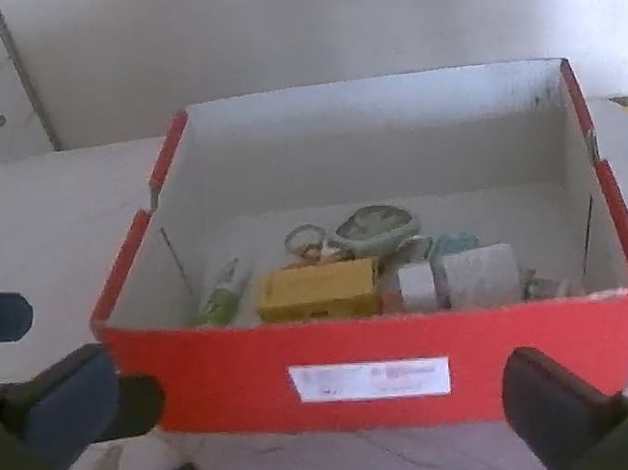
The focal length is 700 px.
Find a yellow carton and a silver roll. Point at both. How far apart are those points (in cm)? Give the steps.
Yellow carton: pixel (319, 290), depth ~ 40.0 cm
Silver roll: pixel (416, 286), depth ~ 37.4 cm
Difference in the image plane ~ 5.3 cm
Depth difference = 40.0 - 37.4 = 2.6 cm
Distance = sqrt(difference in the image plane**2 + depth difference**2) = sqrt(5.3**2 + 2.6**2) = 5.9 cm
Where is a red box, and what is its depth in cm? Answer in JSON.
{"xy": [235, 379], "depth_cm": 35.6}
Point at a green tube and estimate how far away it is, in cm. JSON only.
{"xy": [225, 290], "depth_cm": 47.6}
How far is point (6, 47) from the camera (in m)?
1.293
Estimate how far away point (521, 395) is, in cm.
11.8
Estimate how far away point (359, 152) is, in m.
0.509
